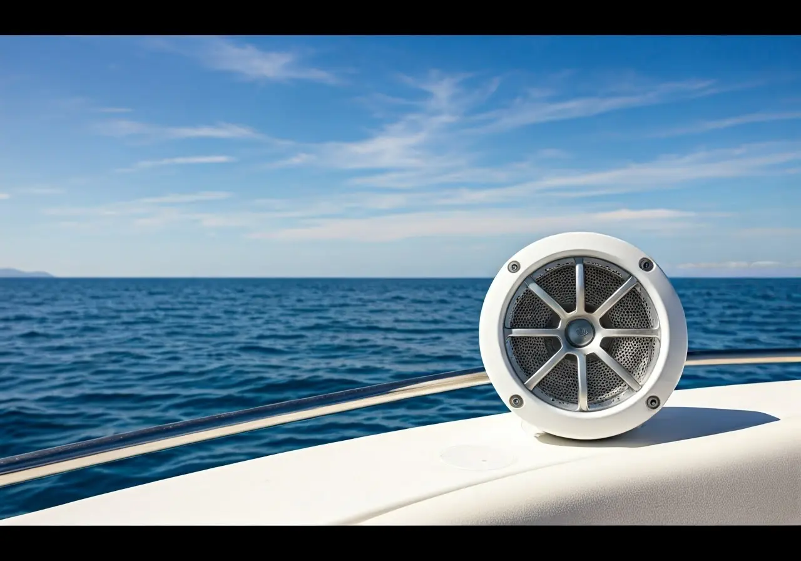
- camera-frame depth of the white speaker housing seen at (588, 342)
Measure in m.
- 0.564 meters
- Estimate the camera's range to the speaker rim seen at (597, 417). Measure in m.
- 0.551 meters
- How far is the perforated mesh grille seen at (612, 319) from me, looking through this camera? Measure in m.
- 0.564 meters
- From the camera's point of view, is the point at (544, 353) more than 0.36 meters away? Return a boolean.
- true
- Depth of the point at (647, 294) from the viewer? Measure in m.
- 0.549 meters
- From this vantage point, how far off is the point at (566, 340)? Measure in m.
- 0.567 meters
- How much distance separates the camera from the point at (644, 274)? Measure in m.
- 0.544 meters
